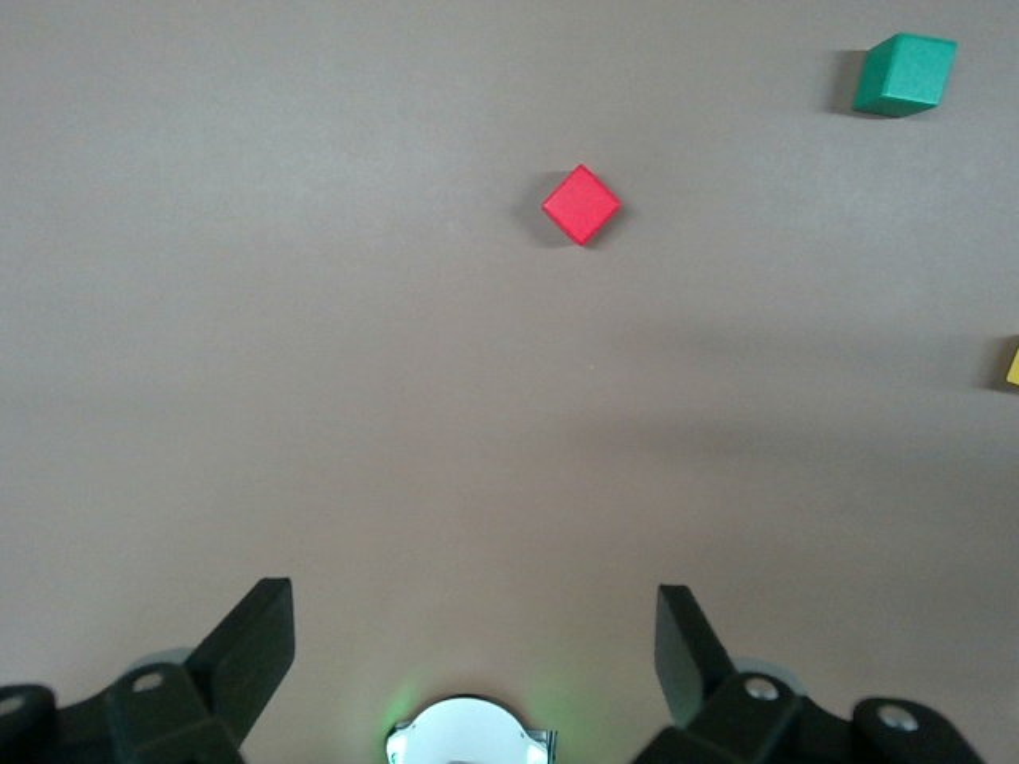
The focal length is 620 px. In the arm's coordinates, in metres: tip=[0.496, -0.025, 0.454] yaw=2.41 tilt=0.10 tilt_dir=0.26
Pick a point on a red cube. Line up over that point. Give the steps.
Red cube: at (581, 204)
Where the gripper would land: (528, 372)
Gap right in the image ≈ 0.051 m
Gap up in the image ≈ 0.154 m
Image right, in the arm's axes = (cos(yaw), sin(yaw)) = (cos(2.41), sin(2.41)) = (-0.744, 0.668)
Image up, in the arm's axes = (-sin(yaw), cos(yaw)) = (-0.668, -0.744)
Move = gap right * image right + gap up * image up = 0.051 * (-0.744, 0.668) + 0.154 * (-0.668, -0.744) = (-0.141, -0.081) m
New position = tip + move = (0.496, -0.025) + (-0.141, -0.081) = (0.355, -0.106) m
Distance to move = sqrt((-0.141)^2 + (-0.081)^2) = 0.163 m
Lined up to begin with (within 0.02 m)? 0.163 >= 0.02, so no
